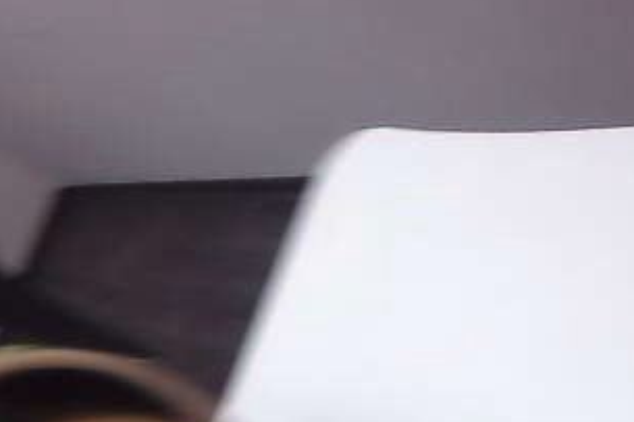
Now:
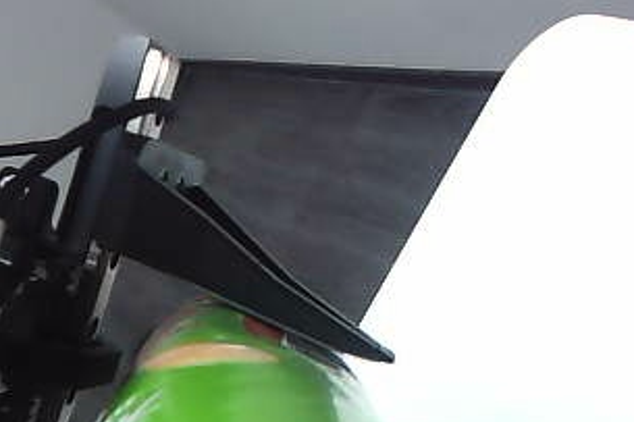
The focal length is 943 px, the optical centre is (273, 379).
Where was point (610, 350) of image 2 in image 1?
[426, 413]
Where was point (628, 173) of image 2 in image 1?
[427, 259]
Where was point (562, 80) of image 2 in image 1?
[369, 183]
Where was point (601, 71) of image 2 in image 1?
[399, 174]
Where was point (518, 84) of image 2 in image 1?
[335, 190]
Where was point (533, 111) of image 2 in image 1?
[349, 212]
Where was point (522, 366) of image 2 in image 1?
out of view
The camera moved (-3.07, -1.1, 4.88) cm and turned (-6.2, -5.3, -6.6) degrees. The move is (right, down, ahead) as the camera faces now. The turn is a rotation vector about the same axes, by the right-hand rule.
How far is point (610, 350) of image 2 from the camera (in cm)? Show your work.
Same point in image 1: (426, 413)
Lens distortion: small
Corrected for the turn = (426, 413) rotated by (6.2, 5.3, 6.6) degrees = (518, 333)
Shift in x = 518 - 610 = -92 px
Pixels from centre = 518 - 273 = 245 px
Depth = (focal length · move right - pixels from centre · move ahead) / shift = (943 · (-3.07) - 245 · 4.88) / (-92) = (-2895.01 - 1195.6) / (-92) = -4090.61 / (-92) = 44.5 cm
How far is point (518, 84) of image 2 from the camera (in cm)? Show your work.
Same point in image 1: (335, 190)
Lens distortion: small
Corrected for the turn = (335, 190) rotated by (6.2, 5.3, 6.6) degrees = (455, 92)
Shift in x = 455 - 518 = -63 px
Pixels from centre = 455 - 273 = 182 px
Depth = (focal length · move right - pixels from centre · move ahead) / shift = (943 · (-3.07) - 182 · 4.88) / (-63) = (-2895.01 - 888.16) / (-63) = -3783.17 / (-63) = 60.1 cm
